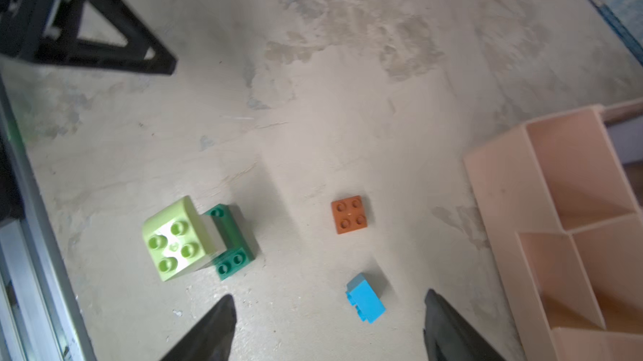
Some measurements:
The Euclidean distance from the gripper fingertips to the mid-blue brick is fourteen centimetres.
